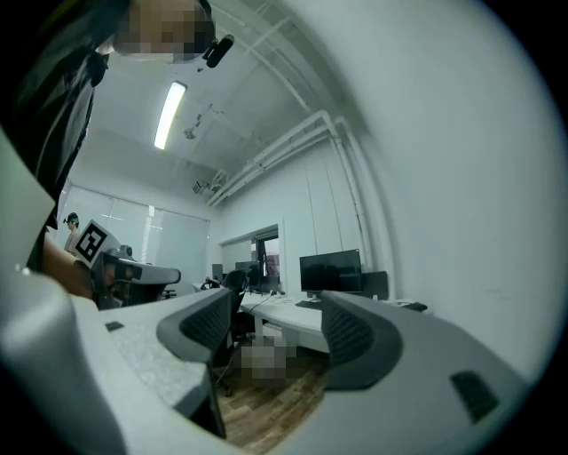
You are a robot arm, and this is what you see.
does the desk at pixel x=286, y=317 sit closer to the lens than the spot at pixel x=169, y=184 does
Yes.
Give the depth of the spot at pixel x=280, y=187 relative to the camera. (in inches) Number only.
85.2
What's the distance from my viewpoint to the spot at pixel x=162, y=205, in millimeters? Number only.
2468
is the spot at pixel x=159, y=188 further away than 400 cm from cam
No.
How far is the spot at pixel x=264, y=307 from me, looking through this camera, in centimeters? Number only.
111.5
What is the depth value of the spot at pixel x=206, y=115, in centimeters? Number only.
185.8
